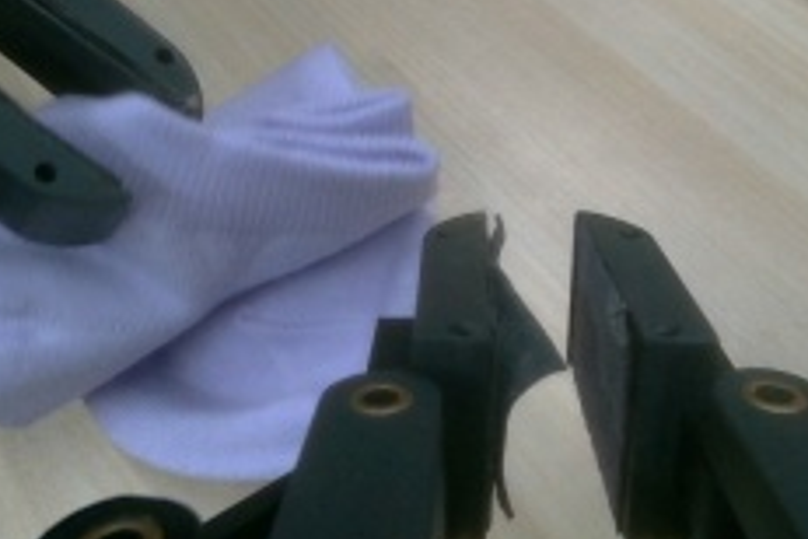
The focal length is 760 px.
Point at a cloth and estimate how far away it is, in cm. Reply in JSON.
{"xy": [267, 183], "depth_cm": 13.8}
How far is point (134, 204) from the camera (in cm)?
12.8
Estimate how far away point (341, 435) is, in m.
0.060
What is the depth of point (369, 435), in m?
0.060
